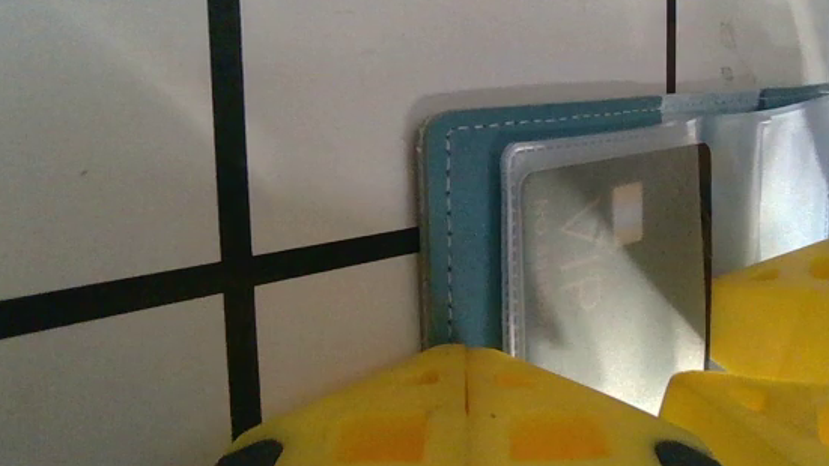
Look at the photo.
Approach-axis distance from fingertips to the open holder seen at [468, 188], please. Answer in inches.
Approximately 0.4 inches.

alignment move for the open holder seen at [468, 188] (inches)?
0.1 inches to the right and 1.1 inches up.

